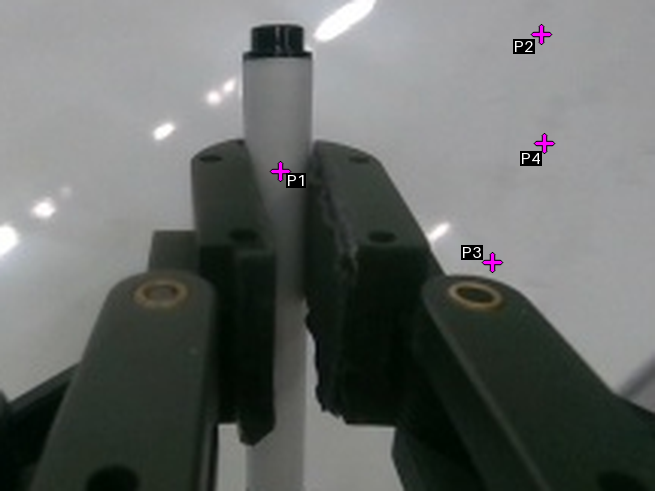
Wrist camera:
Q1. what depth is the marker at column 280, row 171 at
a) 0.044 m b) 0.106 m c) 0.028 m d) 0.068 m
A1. b

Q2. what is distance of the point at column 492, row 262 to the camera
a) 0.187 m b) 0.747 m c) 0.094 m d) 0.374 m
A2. a

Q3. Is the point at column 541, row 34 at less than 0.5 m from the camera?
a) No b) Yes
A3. b

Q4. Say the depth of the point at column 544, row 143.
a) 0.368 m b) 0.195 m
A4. b

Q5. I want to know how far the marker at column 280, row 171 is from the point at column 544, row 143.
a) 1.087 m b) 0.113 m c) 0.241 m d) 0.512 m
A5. b

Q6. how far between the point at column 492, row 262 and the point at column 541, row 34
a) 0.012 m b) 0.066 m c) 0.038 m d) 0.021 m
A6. b

